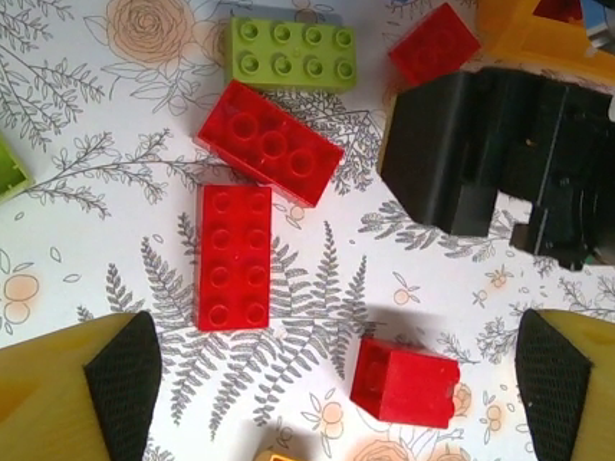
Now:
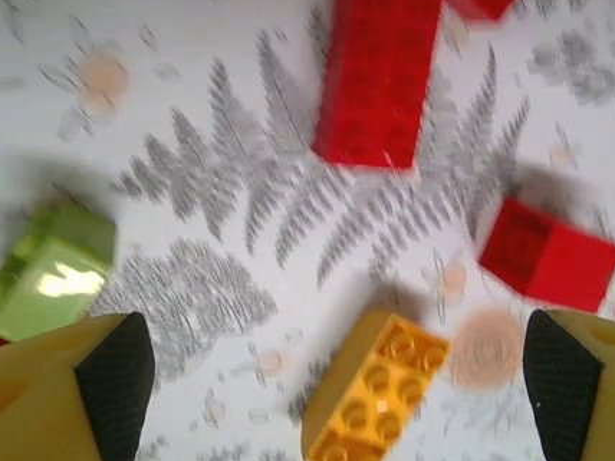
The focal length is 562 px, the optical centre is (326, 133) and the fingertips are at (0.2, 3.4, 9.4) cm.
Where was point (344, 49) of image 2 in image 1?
[203, 242]
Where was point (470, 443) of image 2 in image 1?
out of view
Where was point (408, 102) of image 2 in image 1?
[256, 275]
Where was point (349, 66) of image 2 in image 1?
[207, 255]
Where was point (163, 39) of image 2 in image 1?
[67, 254]
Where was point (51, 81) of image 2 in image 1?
out of view
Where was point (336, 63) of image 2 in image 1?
[200, 253]
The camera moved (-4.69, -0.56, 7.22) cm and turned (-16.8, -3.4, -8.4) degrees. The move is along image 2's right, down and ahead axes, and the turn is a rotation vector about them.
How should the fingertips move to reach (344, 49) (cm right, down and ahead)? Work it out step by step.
Same point in image 1: (203, 242)
Lens distortion: small
Corrected for the turn = (203, 242) rotated by (16.8, 3.4, 8.4) degrees = (236, 60)
Parallax in x = 236 − 344 = -108 px
Pixels from centre = 236 − 326 = -90 px
Depth = (focal length × move right − pixels from centre × move ahead) / parallax = (562 × (-4.69) − (-90) × 7.22) / (-108) = (-2635.78 − (-649.8)) / (-108) = -1985.98 / (-108) = 18.4 cm
Right of the camera = (x − centre x) × depth / focal length = (344 − 326) × 18.4 / 562 = 0.6 cm
Down from the camera = (y − centre y) × depth / focal length = (49 − 133) × 18.4 / 562 = -2.8 cm
Offset = (right, down, depth) − fingertips = (0.6, -2.8, 18.4) − (0.2, 3.4, 9.4) = (0.4, -6.2, 9.0) cm
Is that point where the fingertips would close? no
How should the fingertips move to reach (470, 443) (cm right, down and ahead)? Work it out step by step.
Same point in image 1: out of view, so can't triangulate
Depth ≈ 25.2 cm
Right of the camera ≈ 6.5 cm
Down from the camera ≈ 14.1 cm
Offset = (right, down, depth) − fingertips = (6.5, 14.1, 25.2) − (0.2, 3.4, 9.4) = (6.3, 10.7, 15.8) cm
Is that point where the fingertips would close? no
